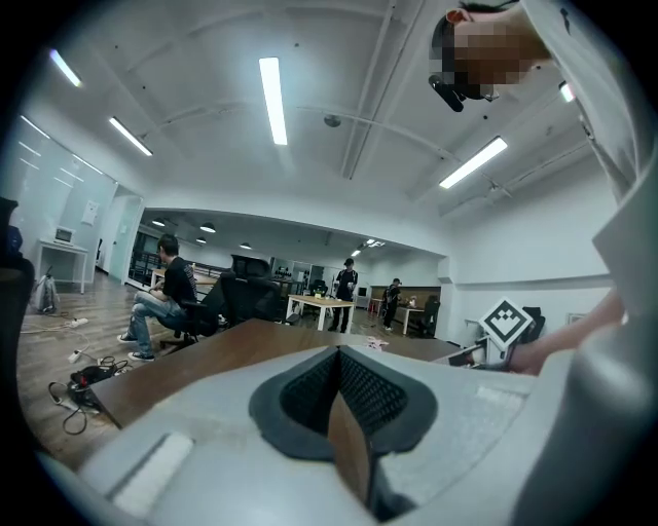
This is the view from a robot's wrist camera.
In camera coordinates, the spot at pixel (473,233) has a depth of 8.6ft.
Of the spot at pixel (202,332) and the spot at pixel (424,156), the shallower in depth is the spot at pixel (202,332).
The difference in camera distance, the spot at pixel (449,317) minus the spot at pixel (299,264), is -7.1ft.
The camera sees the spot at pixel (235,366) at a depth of 1.1ft.
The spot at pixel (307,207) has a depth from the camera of 9.6ft.
